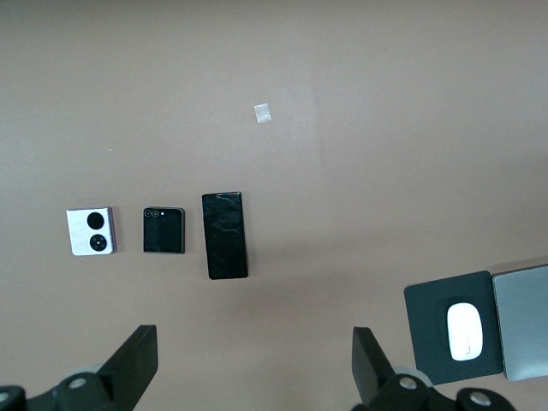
Question: If the small black phone @ <164, 222> and the white mouse @ <465, 330> were both pushed leftward across the camera's view, which of the small black phone @ <164, 222> or the white mouse @ <465, 330> would be in the lead?
A) the white mouse
B) the small black phone
Answer: B)

Question: Printing this photo line by line beginning at the top, would the small black phone @ <164, 222> start printing later than the silver laptop @ <520, 290>?
A) no
B) yes
Answer: A)

Question: Which direction word would mislead someone about where the small black phone @ <164, 222> is relative to the white mouse @ <465, 330>, left or right?
A) right
B) left
Answer: A)

Question: Plotting raw top-origin pixel (x, y) centers on a standard y-up chart, which point sits nearer the chart's bottom, the small black phone @ <164, 222> or the silver laptop @ <520, 290>?
A) the silver laptop
B) the small black phone
Answer: B)

Question: Suppose a robot must pull the silver laptop @ <520, 290>, not push it, so it ends up further off-centre in the image. Which side of the silver laptop @ <520, 290> should the gripper hold, right or left?
A) right
B) left
Answer: A)

